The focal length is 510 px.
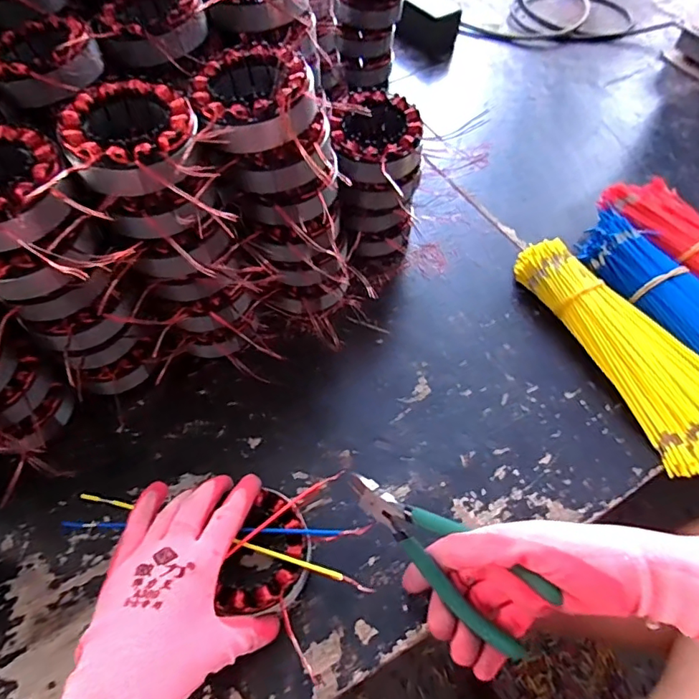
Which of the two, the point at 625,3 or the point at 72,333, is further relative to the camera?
the point at 625,3

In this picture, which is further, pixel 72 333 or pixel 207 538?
pixel 72 333

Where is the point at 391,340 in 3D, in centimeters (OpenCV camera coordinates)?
(4.0, -0.9, 50.6)

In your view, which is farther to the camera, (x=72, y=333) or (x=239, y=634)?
(x=72, y=333)

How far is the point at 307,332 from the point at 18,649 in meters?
0.341

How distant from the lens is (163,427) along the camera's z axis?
1.472ft

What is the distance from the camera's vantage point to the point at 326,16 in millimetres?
582

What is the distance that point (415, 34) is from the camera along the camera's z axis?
30.09 inches

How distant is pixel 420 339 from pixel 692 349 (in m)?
0.236

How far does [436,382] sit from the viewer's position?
0.480 m

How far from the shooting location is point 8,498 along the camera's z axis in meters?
0.395

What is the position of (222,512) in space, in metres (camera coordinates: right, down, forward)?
(-0.088, 0.112, 0.343)

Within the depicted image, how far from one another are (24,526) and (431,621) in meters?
0.326

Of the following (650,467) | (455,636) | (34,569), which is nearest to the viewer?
(455,636)

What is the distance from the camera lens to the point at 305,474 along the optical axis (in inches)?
16.84

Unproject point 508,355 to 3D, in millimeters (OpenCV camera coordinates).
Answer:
(151, 6, 498)

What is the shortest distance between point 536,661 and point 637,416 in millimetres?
590

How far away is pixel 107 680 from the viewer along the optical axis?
24.6cm

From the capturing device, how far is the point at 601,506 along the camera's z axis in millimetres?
417

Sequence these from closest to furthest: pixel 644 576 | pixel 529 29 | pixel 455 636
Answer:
pixel 644 576, pixel 455 636, pixel 529 29

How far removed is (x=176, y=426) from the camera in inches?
17.72

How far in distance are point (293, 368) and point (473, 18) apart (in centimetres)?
72.9

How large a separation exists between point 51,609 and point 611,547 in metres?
0.384
